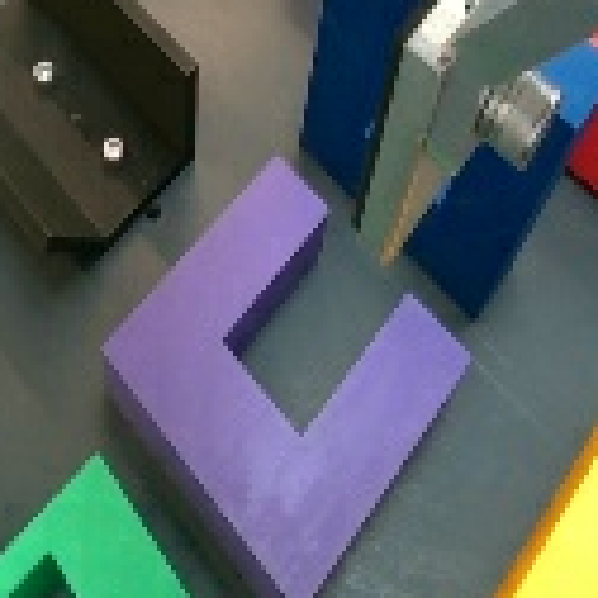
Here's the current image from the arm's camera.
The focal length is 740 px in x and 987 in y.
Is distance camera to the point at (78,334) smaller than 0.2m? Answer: No
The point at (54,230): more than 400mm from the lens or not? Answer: No
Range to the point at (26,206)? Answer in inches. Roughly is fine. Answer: The camera is 11in from the point at (26,206).
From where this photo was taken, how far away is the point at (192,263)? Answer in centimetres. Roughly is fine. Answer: Looks like 29cm.
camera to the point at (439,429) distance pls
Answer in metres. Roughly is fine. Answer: About 0.31m.
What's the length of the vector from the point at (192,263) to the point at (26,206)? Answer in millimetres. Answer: I get 68mm.
